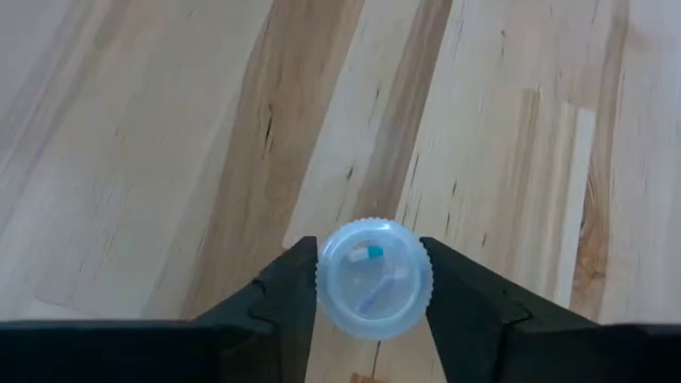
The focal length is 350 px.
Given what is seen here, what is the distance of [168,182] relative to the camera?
0.153 metres

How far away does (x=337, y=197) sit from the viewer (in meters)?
0.159

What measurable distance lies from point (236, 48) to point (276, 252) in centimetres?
10.1

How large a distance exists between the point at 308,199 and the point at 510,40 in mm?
139

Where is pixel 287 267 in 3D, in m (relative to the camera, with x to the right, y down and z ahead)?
(-0.013, 0.017, 0.081)

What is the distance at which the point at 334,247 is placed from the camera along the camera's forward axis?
97 millimetres

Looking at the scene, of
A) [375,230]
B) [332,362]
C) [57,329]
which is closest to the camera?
[57,329]

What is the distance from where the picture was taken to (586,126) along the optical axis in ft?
0.590

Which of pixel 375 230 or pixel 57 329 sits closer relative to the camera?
pixel 57 329

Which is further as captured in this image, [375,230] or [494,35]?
[494,35]

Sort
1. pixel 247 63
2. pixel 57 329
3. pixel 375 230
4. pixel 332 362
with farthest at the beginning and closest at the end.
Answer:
pixel 247 63
pixel 332 362
pixel 375 230
pixel 57 329

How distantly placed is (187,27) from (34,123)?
8.1 centimetres

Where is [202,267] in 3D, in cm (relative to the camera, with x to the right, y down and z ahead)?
(-6.0, 3.1, 14.8)

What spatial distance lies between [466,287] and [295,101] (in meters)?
0.123

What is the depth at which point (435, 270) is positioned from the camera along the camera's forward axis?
0.090 metres

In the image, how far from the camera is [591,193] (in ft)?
0.568

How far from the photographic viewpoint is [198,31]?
16.7 centimetres

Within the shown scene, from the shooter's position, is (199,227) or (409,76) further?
(409,76)

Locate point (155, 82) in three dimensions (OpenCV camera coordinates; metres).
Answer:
(-0.088, -0.053, 0.160)

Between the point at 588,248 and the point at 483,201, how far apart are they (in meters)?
0.058

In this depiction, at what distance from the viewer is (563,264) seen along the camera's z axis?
6.48 inches

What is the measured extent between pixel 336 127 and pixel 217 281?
88mm

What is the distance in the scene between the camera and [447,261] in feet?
0.283

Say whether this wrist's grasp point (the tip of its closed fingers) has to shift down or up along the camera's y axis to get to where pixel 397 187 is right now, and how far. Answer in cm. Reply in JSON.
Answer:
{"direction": "up", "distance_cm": 2.2}

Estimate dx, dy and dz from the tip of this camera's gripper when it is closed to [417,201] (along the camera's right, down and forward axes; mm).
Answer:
(25, -16, 53)

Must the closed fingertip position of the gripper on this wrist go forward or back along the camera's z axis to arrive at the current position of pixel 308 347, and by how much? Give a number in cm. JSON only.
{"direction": "back", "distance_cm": 2.2}

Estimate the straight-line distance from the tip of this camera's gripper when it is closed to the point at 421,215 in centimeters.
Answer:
6.0
